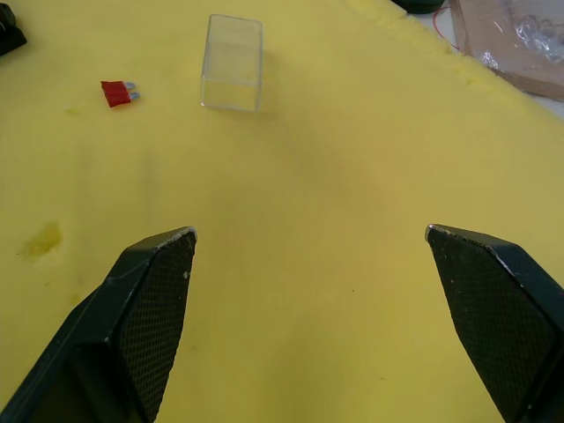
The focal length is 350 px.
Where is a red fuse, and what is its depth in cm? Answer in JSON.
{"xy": [116, 90], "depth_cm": 20.7}
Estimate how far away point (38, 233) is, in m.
0.162
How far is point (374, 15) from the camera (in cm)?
32.1
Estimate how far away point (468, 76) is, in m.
0.303
